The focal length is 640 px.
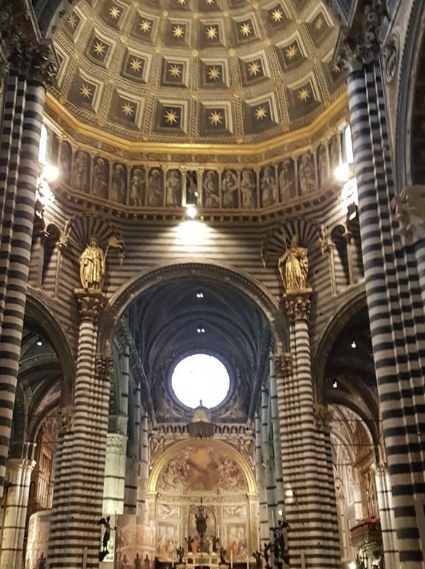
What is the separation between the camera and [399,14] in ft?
47.6

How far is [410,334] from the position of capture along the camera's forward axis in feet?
41.5

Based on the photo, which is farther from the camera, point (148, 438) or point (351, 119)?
point (148, 438)

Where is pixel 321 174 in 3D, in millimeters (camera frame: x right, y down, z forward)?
(4606, -4617, 27301)

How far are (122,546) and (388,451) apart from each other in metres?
24.4

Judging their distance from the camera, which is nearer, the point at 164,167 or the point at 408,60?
the point at 408,60

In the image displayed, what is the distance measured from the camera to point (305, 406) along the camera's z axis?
80.3 ft

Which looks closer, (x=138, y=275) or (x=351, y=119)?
(x=351, y=119)

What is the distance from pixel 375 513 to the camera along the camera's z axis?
3707 centimetres

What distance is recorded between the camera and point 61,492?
23.3 meters

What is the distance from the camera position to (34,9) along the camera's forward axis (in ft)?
53.9

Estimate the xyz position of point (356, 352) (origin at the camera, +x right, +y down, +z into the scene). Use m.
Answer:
(6.48, 3.11, 28.72)

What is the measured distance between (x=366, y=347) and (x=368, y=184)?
15.1 meters

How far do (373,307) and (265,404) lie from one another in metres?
23.1

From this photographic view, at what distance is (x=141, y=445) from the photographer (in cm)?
3786

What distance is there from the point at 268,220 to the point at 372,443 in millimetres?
15111

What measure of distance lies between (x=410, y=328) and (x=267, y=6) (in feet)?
66.9

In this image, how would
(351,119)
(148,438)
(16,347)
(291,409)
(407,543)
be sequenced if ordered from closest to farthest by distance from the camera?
(407,543) → (16,347) → (351,119) → (291,409) → (148,438)

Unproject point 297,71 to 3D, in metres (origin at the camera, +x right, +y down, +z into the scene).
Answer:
(3.67, -9.27, 28.44)

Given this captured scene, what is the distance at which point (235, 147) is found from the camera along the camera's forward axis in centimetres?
2951

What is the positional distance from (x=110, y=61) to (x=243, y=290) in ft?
38.2

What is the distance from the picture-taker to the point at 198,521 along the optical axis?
129 ft

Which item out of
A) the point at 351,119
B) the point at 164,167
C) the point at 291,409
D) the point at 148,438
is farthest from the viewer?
the point at 148,438
